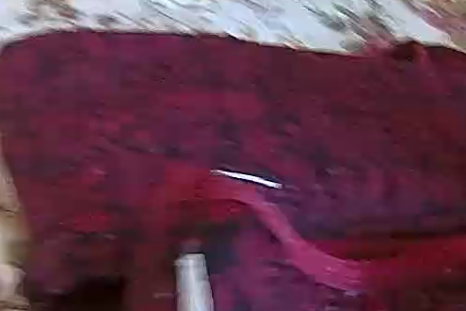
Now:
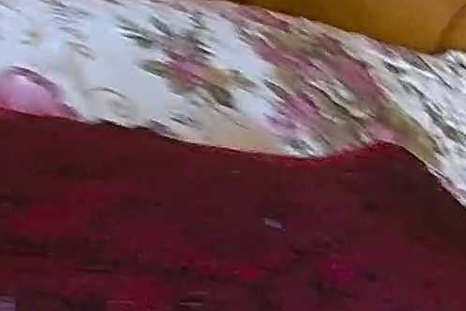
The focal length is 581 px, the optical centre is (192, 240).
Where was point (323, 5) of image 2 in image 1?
out of view
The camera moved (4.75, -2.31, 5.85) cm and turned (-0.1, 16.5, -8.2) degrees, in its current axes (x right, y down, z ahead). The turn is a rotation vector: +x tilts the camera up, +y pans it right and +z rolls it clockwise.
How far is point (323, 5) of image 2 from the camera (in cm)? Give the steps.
In image 1: out of view, so can't triangulate
Depth ≈ 69.0 cm
